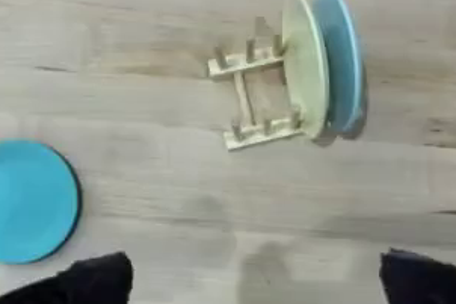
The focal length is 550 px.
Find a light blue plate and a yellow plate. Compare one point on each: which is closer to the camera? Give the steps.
Light blue plate: at (15, 197), depth ≈ 51.3 cm
Yellow plate: at (304, 55), depth ≈ 44.1 cm
Comparison: 44.1 < 51.3
Answer: yellow plate
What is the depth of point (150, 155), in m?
0.514
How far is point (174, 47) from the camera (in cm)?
51.7
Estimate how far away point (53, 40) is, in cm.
52.2
